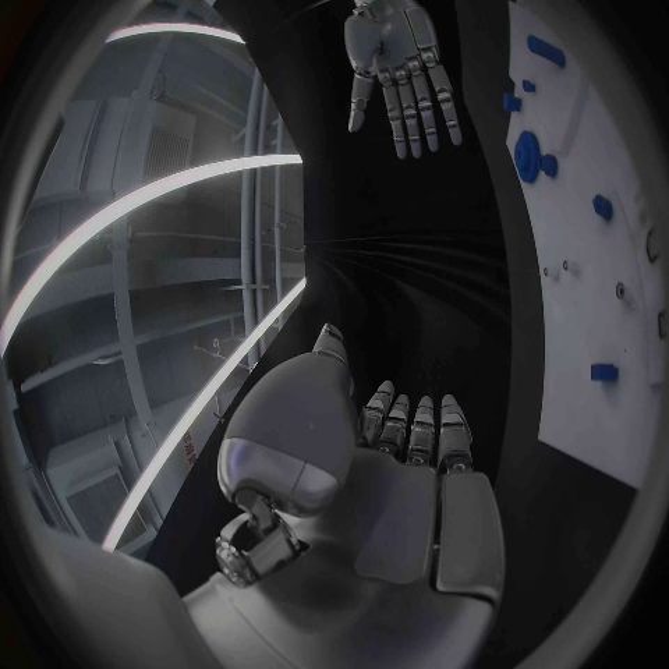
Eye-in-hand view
I need to know which of pixel (211,300) and pixel (388,234) is farther from the camera.
(1) pixel (211,300)
(2) pixel (388,234)

(1) pixel (211,300)

Estimate the true distance between pixel (388,234) and pixel (180,298).
(1) 1.28 m
(2) 2.08 m

(2) 2.08 m

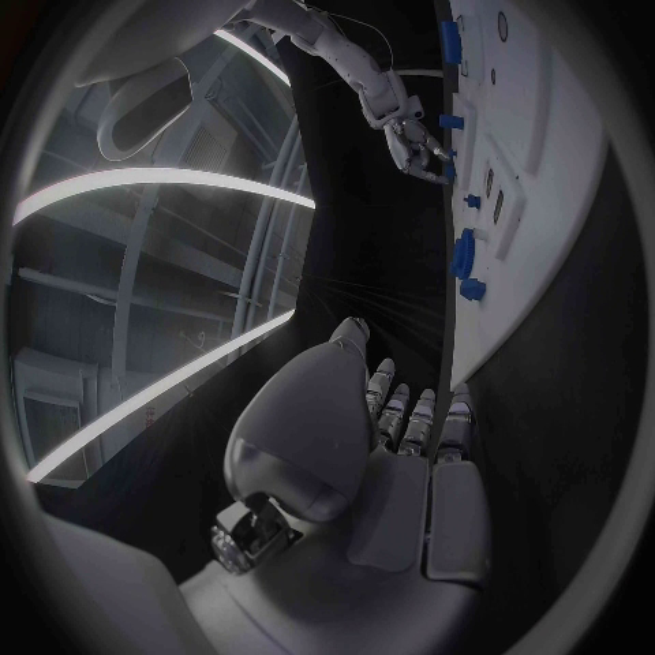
I need to know which of pixel (315,178) and pixel (234,306) is farther from the camera.
(1) pixel (315,178)
(2) pixel (234,306)

(2) pixel (234,306)

Estimate the true distance between pixel (234,306) and pixel (315,178).
(1) 1.71 m
(2) 3.60 m
(3) 0.81 m
(4) 0.38 m

(1) 1.71 m

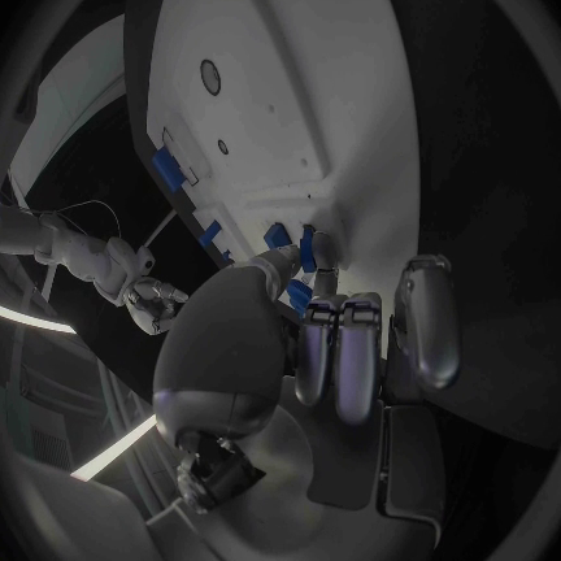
I need to know which of pixel (277,137) and pixel (335,225) is farther from the camera.
(1) pixel (277,137)
(2) pixel (335,225)

(2) pixel (335,225)

Estimate the true distance between pixel (333,255) and pixel (324,122).
(1) 0.11 m
(2) 0.17 m
(3) 0.07 m

(3) 0.07 m

